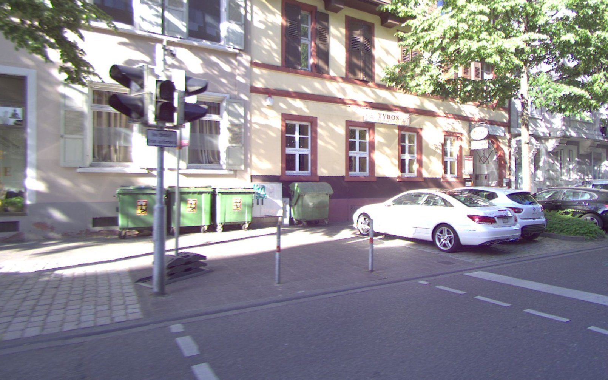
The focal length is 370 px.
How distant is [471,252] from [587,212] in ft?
22.4

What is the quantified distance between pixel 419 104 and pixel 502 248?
919cm

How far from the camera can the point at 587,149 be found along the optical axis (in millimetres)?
24019

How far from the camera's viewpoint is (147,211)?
33.7 feet

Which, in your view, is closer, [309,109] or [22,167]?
[22,167]

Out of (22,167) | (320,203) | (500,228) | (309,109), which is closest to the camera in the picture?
(500,228)

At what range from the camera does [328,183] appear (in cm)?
1419

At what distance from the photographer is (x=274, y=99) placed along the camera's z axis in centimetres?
1296

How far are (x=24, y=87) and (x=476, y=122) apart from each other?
58.3 feet

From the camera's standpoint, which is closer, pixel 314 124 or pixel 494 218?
pixel 494 218

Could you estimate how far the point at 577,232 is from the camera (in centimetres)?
1046

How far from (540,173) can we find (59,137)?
2332cm

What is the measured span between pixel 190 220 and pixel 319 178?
16.6 ft

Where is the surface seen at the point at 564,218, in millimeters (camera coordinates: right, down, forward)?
(7986, 851, 11103)

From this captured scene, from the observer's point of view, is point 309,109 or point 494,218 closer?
point 494,218

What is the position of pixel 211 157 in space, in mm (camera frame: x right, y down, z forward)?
(-3053, -1032, 12426)

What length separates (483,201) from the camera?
8615mm

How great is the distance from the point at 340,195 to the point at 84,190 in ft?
27.5

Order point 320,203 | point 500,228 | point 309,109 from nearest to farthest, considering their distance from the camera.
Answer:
point 500,228
point 320,203
point 309,109

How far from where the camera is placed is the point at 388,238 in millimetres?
10210

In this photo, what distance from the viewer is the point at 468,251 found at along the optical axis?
8351mm

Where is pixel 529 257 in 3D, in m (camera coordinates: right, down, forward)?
(4.88, 1.40, 7.90)

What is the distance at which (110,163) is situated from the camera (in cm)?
1078
